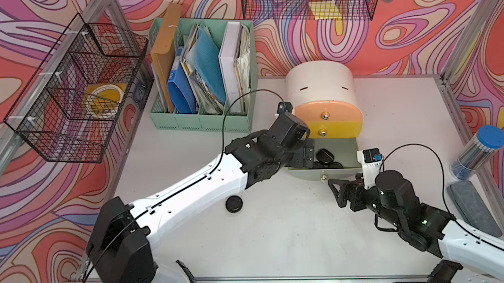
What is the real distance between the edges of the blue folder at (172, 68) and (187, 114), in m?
0.157
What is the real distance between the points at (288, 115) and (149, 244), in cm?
31.7
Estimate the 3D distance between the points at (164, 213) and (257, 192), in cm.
49.4
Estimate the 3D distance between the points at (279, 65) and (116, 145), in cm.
64.0
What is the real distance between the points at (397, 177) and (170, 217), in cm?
43.8
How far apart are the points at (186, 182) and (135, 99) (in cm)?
80.5
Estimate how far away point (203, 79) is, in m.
0.947
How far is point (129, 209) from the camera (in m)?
0.437
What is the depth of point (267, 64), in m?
1.225
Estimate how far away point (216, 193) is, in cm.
49.5
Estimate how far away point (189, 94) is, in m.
1.014
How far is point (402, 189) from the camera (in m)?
0.609
